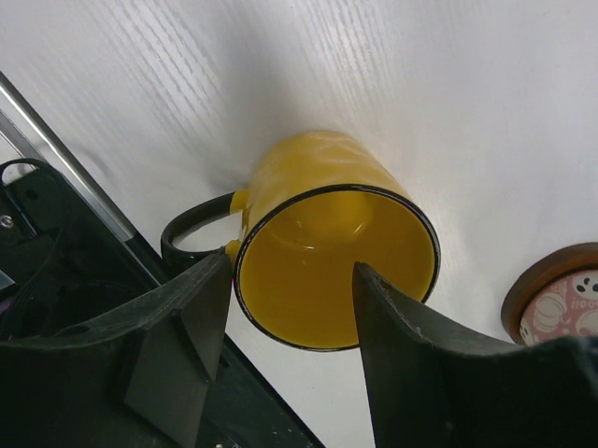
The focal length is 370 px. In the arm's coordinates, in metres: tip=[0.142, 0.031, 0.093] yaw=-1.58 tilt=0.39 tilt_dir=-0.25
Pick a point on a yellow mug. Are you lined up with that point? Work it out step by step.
Yellow mug: at (322, 209)
Going straight down, the gripper lands at: (283, 185)
Offset right in the image ≈ 0.023 m
Offset up in the image ≈ -0.016 m
Image right, in the arm's axes = (cos(yaw), sin(yaw)) = (cos(-1.58), sin(-1.58)) = (-0.009, -1.000)
Image up, in the arm's axes = (-sin(yaw), cos(yaw)) = (1.000, -0.009)
Move = offset right * image right + offset up * image up = 0.023 * (-0.009, -1.000) + (-0.016) * (1.000, -0.009) = (-0.016, -0.023) m
Goal = tip + move = (0.142, 0.031) + (-0.016, -0.023) = (0.126, 0.008) m
Length of the move = sqrt((-0.016)^2 + (-0.023)^2) = 0.028 m
Lined up (within 0.02 m)? 0.028 >= 0.02, so no
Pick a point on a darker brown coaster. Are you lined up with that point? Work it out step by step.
Darker brown coaster: at (580, 257)
Going straight down, the gripper lands at: (283, 185)
Offset right in the image ≈ 0.214 m
Offset up in the image ≈ -0.061 m
Image right, in the arm's axes = (cos(yaw), sin(yaw)) = (cos(-1.58), sin(-1.58)) = (-0.009, -1.000)
Image up, in the arm's axes = (-sin(yaw), cos(yaw)) = (1.000, -0.009)
Move = offset right * image right + offset up * image up = 0.214 * (-0.009, -1.000) + (-0.061) * (1.000, -0.009) = (-0.063, -0.213) m
Goal = tip + move = (0.142, 0.031) + (-0.063, -0.213) = (0.079, -0.182) m
Length of the move = sqrt((-0.063)^2 + (-0.213)^2) = 0.222 m
Lined up (within 0.02 m)? 0.222 >= 0.02, so no
